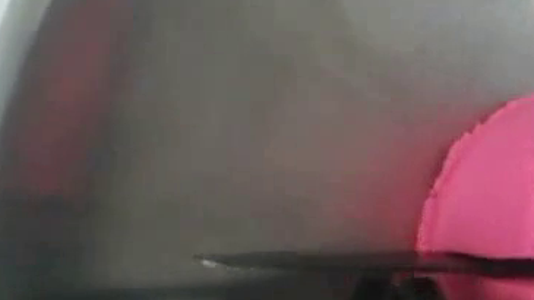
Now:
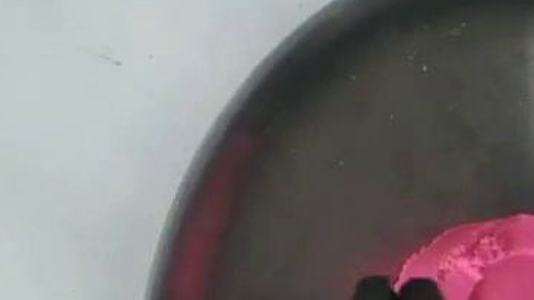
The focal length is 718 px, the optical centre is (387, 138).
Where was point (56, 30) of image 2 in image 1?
out of view
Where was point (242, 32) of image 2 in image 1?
out of view
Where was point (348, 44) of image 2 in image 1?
out of view
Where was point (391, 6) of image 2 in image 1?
out of view
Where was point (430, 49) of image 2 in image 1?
out of view
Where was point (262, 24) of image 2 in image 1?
out of view
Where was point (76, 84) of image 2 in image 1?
out of view
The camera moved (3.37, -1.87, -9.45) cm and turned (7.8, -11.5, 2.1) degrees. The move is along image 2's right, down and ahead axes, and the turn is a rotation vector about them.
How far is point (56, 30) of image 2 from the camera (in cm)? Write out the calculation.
In image 1: out of view, so can't triangulate
Depth by eye ≈ 21.0 cm
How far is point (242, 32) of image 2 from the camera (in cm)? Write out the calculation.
In image 1: out of view, so can't triangulate
Depth by eye ≈ 22.7 cm
